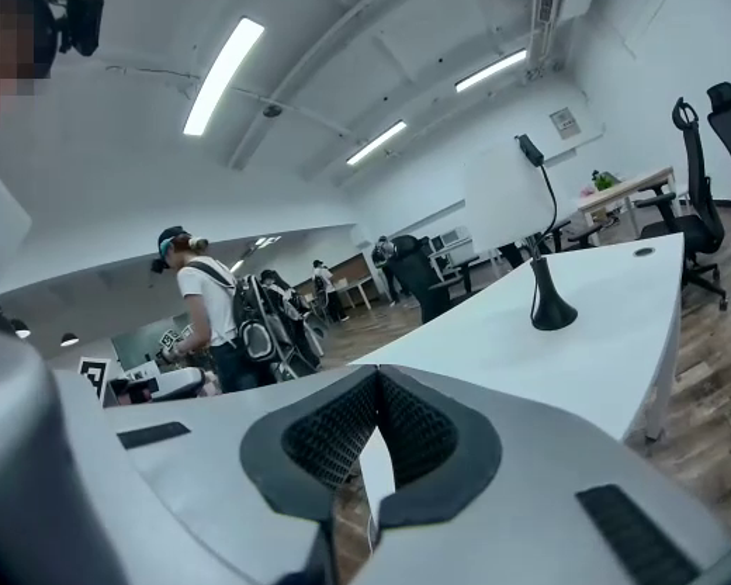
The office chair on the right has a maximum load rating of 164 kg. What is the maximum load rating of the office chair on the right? The office chair on the right is rated for a maximum load of 164 kg.
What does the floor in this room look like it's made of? It seems to be made of wood or wood-look planks.
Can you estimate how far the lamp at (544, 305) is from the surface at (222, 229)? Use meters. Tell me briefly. approx 3.59 meters
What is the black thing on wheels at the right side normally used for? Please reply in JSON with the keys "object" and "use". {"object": "office chair", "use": "sitting at a desk"}
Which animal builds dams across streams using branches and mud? The beaver.
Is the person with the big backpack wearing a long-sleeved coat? No, a short-sleeved shirt.
